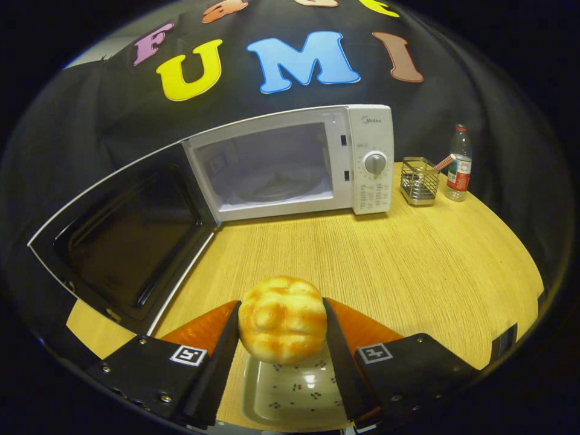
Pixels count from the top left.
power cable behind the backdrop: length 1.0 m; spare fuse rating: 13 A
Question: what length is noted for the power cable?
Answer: 1.0 m

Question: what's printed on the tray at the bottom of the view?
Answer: small scattered dark and reddish motifs

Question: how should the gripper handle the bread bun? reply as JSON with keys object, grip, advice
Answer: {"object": "bread bun", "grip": "gentle, from both sides", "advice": "use light force so it doesn't get squashed"}

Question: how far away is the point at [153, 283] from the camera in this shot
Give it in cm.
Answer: About 23.1 cm.

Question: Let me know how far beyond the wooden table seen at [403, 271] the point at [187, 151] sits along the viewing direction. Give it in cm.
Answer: About 7.6 cm.

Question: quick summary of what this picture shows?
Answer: A gripper holds a round golden bun over a patterned tray, with an open white microwave, a small metal basket and a plastic bottle on a wooden table against a black backdrop with colorful letters.

